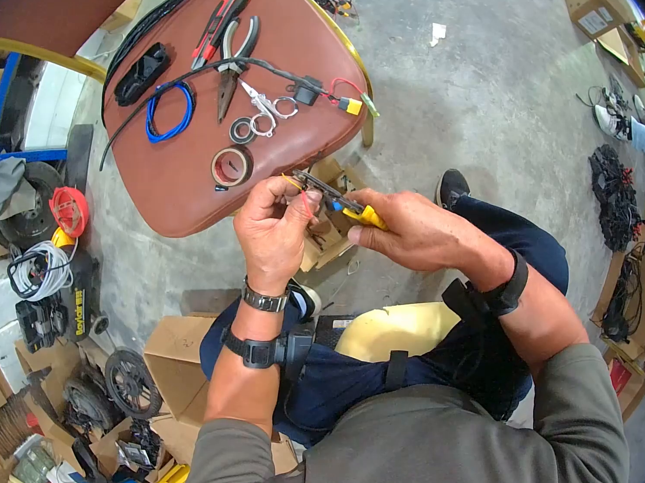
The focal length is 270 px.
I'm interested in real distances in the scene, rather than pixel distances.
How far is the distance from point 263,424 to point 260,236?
0.255m

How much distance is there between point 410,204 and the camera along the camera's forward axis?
24.6 cm

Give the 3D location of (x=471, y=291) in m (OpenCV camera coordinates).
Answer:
(0.170, 0.055, 0.265)

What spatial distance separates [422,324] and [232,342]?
412mm

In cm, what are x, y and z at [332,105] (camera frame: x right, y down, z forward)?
(1.2, -15.5, 27.6)

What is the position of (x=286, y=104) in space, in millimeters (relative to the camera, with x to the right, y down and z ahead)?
(-40, -160, 279)

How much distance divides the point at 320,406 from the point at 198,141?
0.443m

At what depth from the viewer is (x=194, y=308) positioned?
90.3 centimetres

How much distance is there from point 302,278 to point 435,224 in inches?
24.45

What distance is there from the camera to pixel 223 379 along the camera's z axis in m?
0.287

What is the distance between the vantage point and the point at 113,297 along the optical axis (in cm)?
96.3

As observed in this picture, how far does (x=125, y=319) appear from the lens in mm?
979

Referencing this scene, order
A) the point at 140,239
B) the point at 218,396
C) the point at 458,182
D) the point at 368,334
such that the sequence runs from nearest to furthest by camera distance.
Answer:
the point at 218,396, the point at 368,334, the point at 458,182, the point at 140,239

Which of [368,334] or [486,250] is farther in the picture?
[368,334]

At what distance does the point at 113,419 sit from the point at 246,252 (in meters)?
1.582

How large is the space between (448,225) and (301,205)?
0.146 m

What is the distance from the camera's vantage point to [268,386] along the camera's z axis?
0.303m

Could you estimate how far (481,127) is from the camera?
0.642 metres

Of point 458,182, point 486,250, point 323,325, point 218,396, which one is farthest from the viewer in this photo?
point 323,325

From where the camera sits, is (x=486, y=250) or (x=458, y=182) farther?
(x=458, y=182)

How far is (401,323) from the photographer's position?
54.2 centimetres

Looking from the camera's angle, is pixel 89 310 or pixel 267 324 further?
pixel 89 310

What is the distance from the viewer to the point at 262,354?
0.288m
